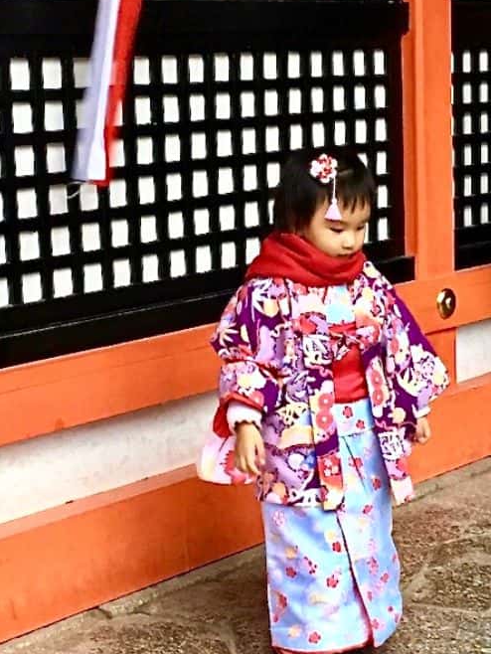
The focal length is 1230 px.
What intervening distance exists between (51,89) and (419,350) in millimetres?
990

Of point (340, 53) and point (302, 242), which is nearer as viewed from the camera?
point (302, 242)

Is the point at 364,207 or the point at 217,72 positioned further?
the point at 217,72

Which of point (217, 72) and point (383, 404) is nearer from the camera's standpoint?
point (383, 404)

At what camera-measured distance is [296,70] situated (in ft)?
10.7

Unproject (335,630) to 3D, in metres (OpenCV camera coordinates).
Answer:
(0.18, 0.62, 2.52)

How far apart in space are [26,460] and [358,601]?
821mm

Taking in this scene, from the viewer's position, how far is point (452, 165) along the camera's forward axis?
3.72m

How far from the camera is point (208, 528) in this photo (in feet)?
10.2

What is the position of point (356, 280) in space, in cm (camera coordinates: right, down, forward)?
(23, -9, 253)

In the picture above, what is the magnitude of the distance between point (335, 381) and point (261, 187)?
0.86m

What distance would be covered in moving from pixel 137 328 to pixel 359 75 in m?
1.03

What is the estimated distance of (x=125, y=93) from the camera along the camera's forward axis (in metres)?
2.85

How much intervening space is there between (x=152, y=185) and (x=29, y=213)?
35 centimetres

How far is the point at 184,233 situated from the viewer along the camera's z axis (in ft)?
9.97

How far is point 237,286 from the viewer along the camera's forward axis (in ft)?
10.4

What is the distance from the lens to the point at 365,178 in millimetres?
2458

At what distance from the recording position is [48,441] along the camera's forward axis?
2840 millimetres

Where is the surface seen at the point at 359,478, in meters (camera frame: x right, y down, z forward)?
(0.23, 0.31, 2.51)

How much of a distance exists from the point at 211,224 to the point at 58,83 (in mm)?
565

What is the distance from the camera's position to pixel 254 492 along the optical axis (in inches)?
126
